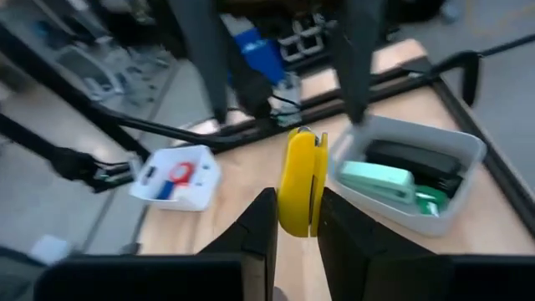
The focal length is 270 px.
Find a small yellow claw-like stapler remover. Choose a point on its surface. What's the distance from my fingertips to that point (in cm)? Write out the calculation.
Where the fingertips would meet: at (294, 198), depth ≈ 10.9 cm
Small yellow claw-like stapler remover: at (299, 192), depth ≈ 9.3 cm
Ahead = object depth - fingertip depth = 9.3 - 10.9 = -1.6 cm
Right of the fingertips ≈ 0.0 cm
Down from the fingertips ≈ -0.5 cm
Distance = sqrt(ahead^2 + right^2 + down^2) = sqrt((-1.6)^2 + 0.0^2 + (-0.5)^2) = 1.7 cm
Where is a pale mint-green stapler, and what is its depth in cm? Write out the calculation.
Pixel: (378, 180)
Edge pixels: (340, 174), (413, 188)
Apparent span = sqrt((413 - 340)^2 + (188 - 174)^2) = 74 px
Physical span ≈ 11.5 cm
Distance = focal length * physical span / apparent span = 270 * 11.5 / 74 = 42.0 cm
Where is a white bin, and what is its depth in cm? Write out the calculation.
Pixel: (460, 145)
Edge pixels: (336, 140), (468, 193)
Apparent span = sqrt((468 - 336)^2 + (193 - 140)^2) = 142 px
Physical span ≈ 19.9 cm
Distance = focal length * physical span / apparent span = 270 * 19.9 / 142 = 37.8 cm
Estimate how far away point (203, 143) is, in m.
0.71
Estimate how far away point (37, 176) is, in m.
3.27
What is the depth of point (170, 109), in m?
2.98
